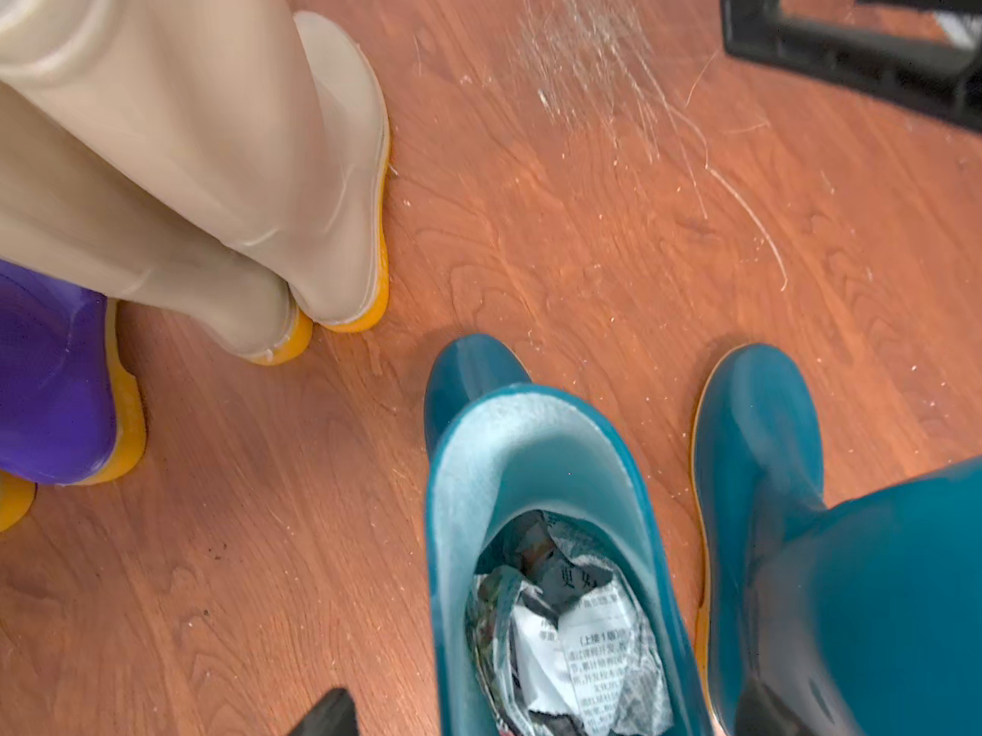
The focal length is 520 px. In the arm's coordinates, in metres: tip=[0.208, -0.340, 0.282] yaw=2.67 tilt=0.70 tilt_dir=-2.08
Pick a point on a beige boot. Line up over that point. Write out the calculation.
Beige boot: pixel (145, 39)
Going straight down, the gripper lands at: (538, 584)
Error right in the picture ≈ -0.116 m
Error up in the picture ≈ 0.159 m
Picture right, in the arm's axes = (cos(yaw), sin(yaw)) = (cos(2.67), sin(2.67)) = (-0.891, 0.454)
Picture up, in the arm's axes = (-sin(yaw), cos(yaw)) = (-0.454, -0.891)
Move = error right × picture right + error up × picture up = -0.116 × (-0.891, 0.454) + 0.159 × (-0.454, -0.891) = (0.031, -0.194) m
New position = tip + move = (0.208, -0.340) + (0.031, -0.194) = (0.239, -0.534) m
Length of the move = √(0.031² + (-0.194)²) = 0.196 m
Lined up before the move (within 0.02 m)? 0.196 ≥ 0.02, so no
